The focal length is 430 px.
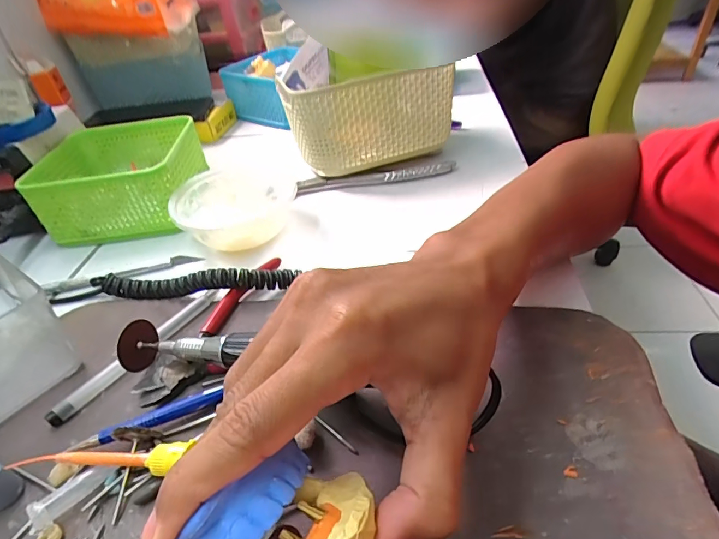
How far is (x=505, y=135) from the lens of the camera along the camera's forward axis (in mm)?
503

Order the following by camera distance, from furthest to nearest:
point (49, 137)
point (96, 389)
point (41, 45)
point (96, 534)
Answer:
point (41, 45) > point (49, 137) > point (96, 389) > point (96, 534)

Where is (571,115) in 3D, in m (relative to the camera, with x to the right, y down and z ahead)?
(0.524, -0.380, 1.075)

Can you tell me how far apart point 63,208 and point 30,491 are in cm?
24.0

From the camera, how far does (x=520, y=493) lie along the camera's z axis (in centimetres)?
19.4

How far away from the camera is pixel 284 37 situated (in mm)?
627

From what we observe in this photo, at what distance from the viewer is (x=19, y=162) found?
38.2 centimetres

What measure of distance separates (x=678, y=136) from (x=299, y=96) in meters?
0.285

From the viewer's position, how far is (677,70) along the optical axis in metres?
2.145

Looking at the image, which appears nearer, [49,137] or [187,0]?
[49,137]

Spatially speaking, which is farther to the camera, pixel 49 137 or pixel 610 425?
pixel 49 137

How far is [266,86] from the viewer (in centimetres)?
51.6

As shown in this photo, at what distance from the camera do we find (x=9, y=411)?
0.252m

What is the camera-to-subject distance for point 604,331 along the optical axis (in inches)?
10.14

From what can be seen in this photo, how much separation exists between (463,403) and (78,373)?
0.249 m

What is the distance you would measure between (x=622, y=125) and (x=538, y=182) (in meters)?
0.935

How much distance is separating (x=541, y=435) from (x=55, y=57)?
2.306 ft

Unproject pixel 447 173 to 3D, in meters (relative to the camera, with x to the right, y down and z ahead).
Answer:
(0.088, -0.095, 0.434)

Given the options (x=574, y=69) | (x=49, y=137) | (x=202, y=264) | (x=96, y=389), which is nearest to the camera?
(x=96, y=389)

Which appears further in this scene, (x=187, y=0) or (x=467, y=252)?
(x=187, y=0)

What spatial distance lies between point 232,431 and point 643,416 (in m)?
0.203

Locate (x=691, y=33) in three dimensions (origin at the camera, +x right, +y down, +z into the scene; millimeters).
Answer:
(1625, -1158, 2138)

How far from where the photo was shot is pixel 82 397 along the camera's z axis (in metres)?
0.254
